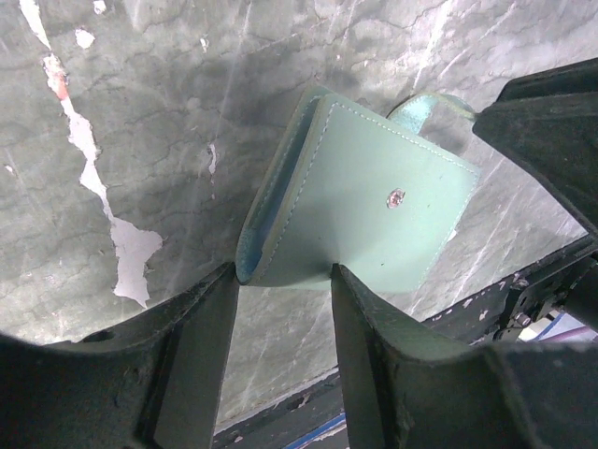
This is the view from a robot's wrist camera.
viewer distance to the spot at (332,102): 11 centimeters
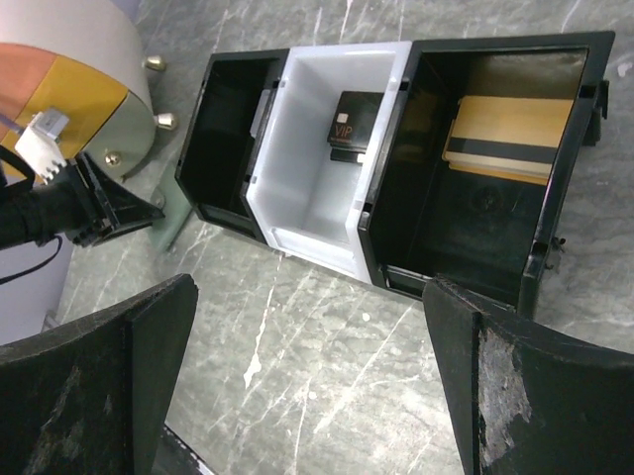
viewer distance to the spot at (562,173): 21 centimeters
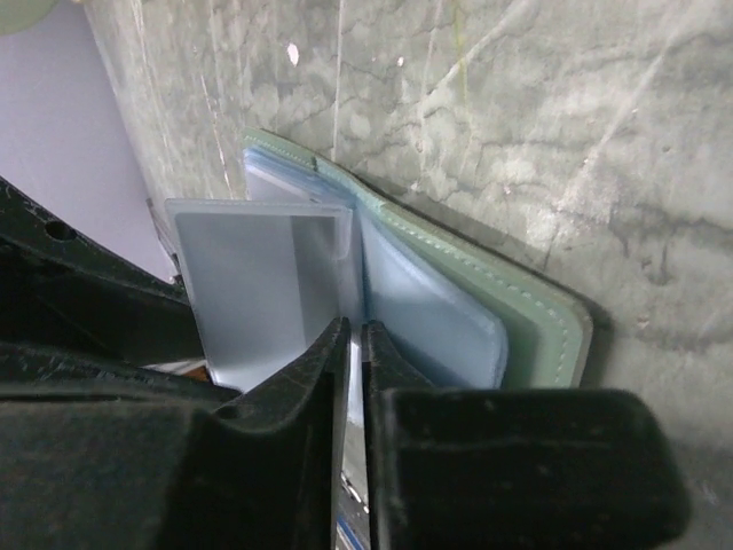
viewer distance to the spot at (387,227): 12 centimeters
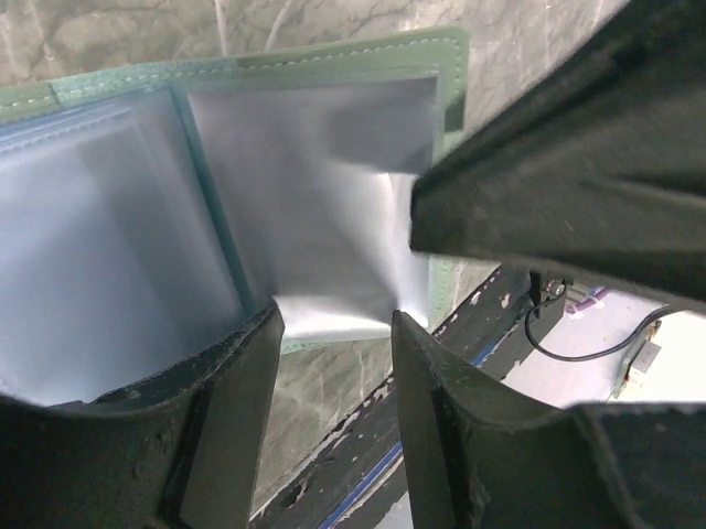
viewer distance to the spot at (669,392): 66 centimeters
